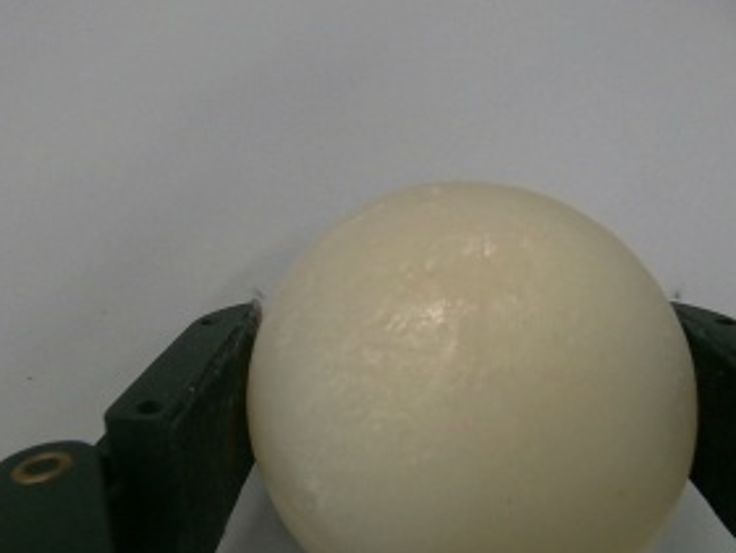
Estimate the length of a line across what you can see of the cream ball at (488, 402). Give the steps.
Real size: about 6.2 cm
Endpoints: (250, 402), (695, 402)
Apparent size = 695 - 250 = 445 px
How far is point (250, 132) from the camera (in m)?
0.136
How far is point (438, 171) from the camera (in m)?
0.133
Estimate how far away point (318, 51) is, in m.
0.146
